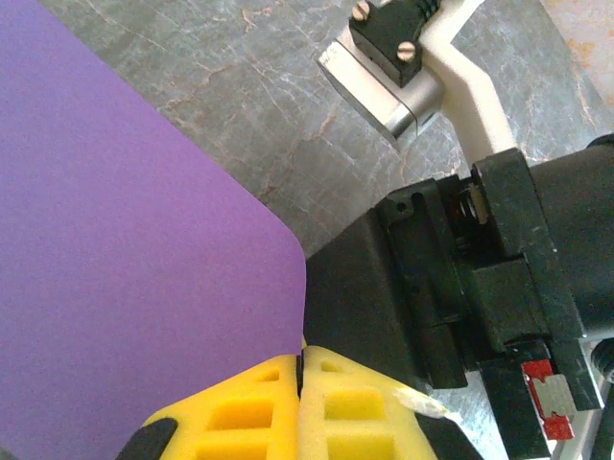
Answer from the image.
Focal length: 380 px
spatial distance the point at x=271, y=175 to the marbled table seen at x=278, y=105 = 0.040 m.
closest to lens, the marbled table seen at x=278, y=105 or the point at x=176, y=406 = The point at x=176, y=406.
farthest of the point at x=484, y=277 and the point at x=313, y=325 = The point at x=313, y=325.
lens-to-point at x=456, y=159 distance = 0.255 m.
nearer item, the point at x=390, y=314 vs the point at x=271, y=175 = The point at x=390, y=314.
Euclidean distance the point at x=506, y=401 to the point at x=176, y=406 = 0.071 m.
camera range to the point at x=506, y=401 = 0.084 m.
